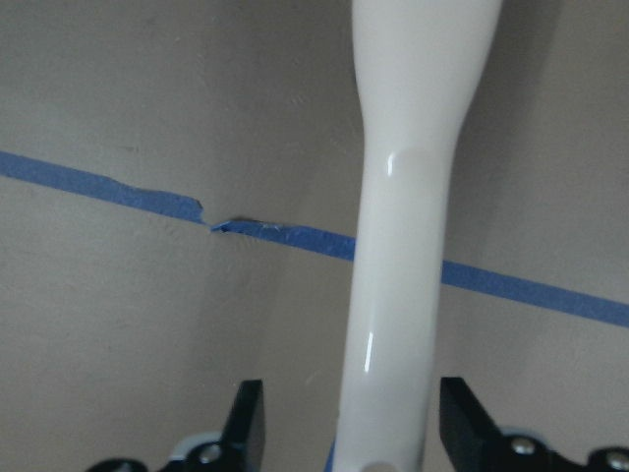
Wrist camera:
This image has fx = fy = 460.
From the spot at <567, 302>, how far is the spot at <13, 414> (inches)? About 10.1 inches, straight-line.
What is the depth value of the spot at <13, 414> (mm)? 218 millimeters from the camera.
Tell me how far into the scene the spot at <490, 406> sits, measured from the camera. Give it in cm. The spot at <490, 406> sits about 20.3 centimeters away.
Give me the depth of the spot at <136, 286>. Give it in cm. Approximately 19.5 centimeters.
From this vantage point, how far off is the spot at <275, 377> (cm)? Around 20.4 centimeters.
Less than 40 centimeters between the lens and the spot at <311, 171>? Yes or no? yes
